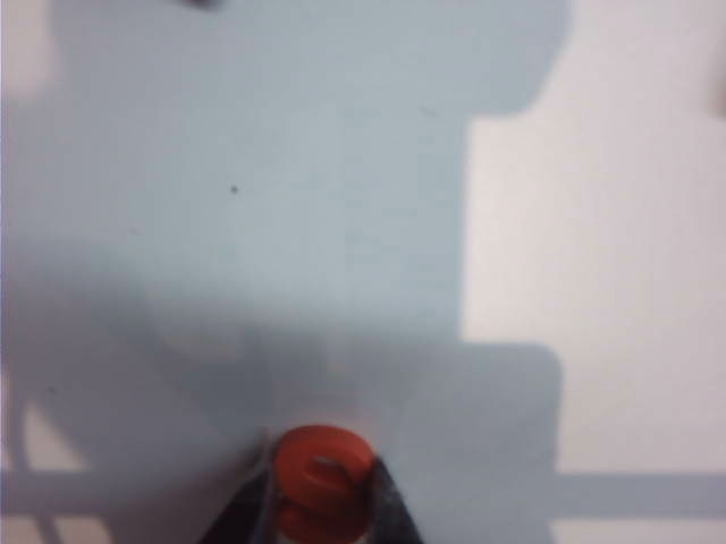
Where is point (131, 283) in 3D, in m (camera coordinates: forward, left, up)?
(0.091, 0.042, -0.002)

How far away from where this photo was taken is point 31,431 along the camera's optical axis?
98 millimetres

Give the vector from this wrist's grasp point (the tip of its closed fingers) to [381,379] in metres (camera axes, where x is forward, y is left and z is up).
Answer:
(0.000, -0.011, 0.017)

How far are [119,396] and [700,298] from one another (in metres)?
0.107

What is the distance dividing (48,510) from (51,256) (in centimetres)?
5.3

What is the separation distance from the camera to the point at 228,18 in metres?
0.080

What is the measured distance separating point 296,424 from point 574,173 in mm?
67

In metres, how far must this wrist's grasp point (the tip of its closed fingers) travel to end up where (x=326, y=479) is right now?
0.003

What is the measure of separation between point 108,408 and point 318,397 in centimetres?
3.9

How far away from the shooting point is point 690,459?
0.332ft

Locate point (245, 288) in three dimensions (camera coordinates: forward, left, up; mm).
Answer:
(91, 22, -3)

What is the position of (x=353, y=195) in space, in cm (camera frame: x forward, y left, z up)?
(8.7, 0.3, 1.3)

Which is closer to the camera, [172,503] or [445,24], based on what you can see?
[445,24]

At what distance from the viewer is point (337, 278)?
3.58 inches

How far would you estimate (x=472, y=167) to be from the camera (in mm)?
86

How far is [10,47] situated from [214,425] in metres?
0.072

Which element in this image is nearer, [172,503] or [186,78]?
[186,78]

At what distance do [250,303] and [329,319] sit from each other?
0.014 metres

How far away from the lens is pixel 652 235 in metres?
0.090

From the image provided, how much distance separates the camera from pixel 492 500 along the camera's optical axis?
10.3 cm

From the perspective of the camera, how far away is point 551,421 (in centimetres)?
9.9

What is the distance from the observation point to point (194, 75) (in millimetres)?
82

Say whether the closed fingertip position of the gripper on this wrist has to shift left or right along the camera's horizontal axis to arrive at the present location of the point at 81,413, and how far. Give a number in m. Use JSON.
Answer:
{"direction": "left", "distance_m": 0.045}
